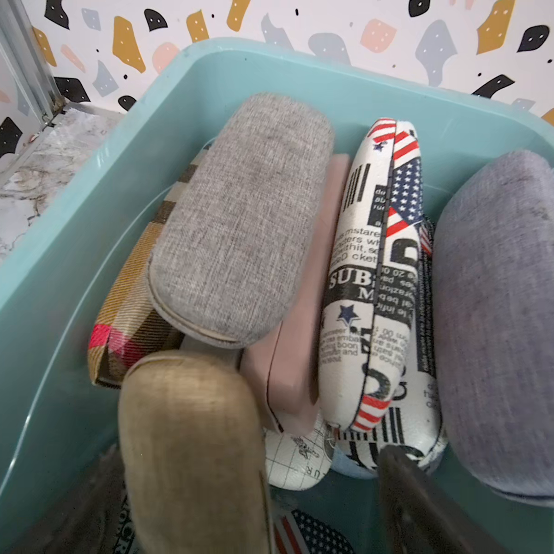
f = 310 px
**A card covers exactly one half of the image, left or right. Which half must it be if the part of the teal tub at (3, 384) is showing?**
right

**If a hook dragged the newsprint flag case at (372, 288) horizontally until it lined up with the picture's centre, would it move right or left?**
left

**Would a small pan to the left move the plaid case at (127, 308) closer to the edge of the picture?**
no

